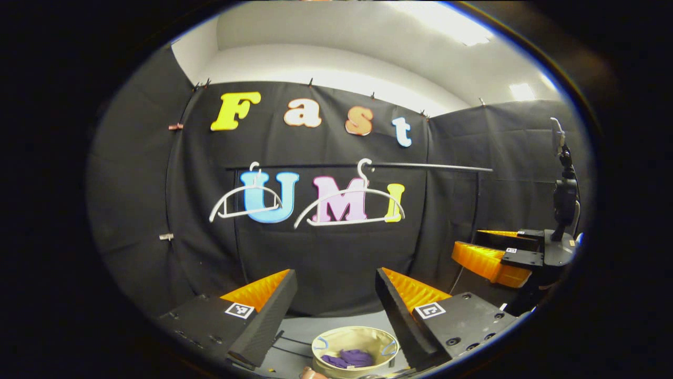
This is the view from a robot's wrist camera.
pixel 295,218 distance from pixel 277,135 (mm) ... 549
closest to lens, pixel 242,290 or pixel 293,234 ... pixel 242,290
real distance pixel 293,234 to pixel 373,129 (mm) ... 911
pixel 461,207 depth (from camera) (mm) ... 904
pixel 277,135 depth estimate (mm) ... 873
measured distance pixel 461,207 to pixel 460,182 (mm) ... 191
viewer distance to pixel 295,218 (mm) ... 894
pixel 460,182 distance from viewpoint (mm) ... 935
